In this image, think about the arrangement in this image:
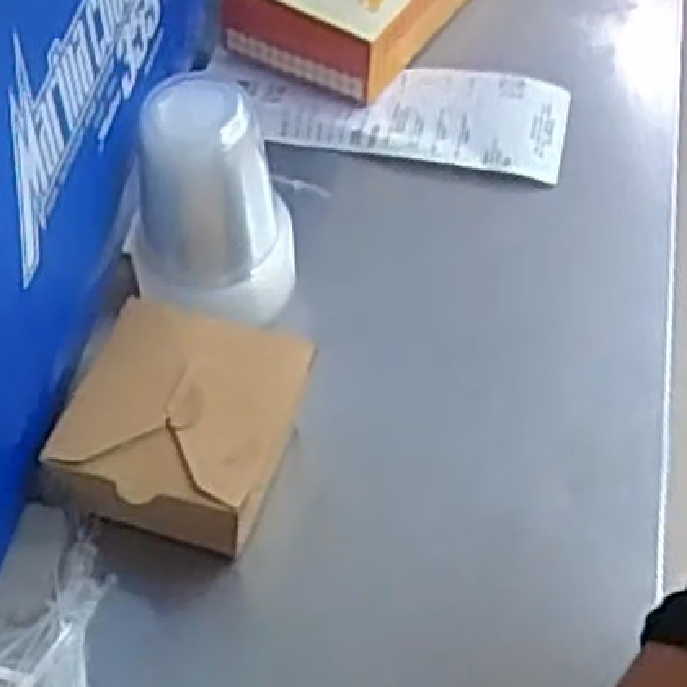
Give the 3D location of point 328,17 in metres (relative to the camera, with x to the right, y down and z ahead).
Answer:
(-0.009, -0.201, 0.755)

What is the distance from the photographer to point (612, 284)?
0.724m

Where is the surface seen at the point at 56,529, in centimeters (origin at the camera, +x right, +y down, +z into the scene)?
(-14.3, 9.3, 60.0)

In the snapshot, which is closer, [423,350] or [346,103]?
[423,350]

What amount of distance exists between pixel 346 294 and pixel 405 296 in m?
0.035

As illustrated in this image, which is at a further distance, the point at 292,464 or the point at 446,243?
the point at 446,243

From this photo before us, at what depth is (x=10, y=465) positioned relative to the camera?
1.922 feet

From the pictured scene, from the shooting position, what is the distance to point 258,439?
56.8cm

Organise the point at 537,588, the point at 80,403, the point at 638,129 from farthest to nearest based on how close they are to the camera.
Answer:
the point at 638,129
the point at 537,588
the point at 80,403

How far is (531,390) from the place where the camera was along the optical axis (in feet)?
2.281

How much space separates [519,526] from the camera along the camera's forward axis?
0.653 metres

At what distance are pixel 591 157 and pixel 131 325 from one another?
322 mm

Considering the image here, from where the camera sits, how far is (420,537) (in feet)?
2.131

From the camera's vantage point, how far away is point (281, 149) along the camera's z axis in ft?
2.536

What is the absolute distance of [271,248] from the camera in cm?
66.4

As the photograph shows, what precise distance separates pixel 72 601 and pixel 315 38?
1.241 feet

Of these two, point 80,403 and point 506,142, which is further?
point 506,142

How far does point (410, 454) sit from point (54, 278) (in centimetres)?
21.5

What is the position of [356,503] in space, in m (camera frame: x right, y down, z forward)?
(0.007, 0.086, 0.657)

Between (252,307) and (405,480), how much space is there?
0.126m

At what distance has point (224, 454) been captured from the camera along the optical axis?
0.561 meters

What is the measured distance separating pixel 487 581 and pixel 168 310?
21.6 cm

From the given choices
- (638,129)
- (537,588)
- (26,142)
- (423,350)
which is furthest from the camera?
(638,129)
